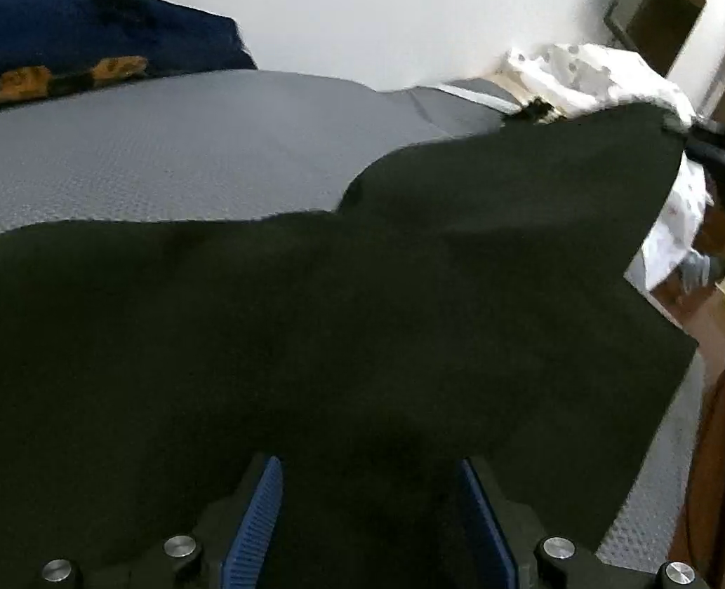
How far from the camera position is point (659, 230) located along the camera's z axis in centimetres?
82.6

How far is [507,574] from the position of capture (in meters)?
0.064

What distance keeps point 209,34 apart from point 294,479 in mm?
471

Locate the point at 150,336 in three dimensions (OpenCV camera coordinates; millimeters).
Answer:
(-82, 14, 153)

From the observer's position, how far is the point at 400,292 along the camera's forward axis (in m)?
0.195

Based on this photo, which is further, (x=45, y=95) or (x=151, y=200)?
(x=45, y=95)

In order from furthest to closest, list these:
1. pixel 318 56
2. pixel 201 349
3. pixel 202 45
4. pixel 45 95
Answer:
pixel 318 56 > pixel 202 45 > pixel 45 95 > pixel 201 349

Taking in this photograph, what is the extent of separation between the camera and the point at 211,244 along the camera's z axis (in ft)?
0.632

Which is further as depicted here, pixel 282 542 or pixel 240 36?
pixel 240 36

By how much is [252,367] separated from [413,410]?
61mm

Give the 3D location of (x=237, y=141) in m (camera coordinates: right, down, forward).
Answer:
(-0.098, -0.124, 0.321)

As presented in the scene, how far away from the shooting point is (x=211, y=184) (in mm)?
263

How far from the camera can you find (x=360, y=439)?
0.461ft

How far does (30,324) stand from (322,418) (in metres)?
0.129

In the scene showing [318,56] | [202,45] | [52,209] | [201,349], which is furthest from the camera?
[318,56]

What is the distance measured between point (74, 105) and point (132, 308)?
11.18 inches

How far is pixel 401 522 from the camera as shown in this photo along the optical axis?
0.401ft

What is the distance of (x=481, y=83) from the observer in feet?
2.607

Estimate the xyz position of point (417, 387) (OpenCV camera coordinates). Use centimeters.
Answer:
(2.1, 3.5, 16.2)

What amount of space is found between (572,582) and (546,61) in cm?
118.3

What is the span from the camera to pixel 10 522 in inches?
3.62

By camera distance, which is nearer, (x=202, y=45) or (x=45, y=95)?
(x=45, y=95)

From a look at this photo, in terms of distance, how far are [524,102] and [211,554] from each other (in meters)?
0.910
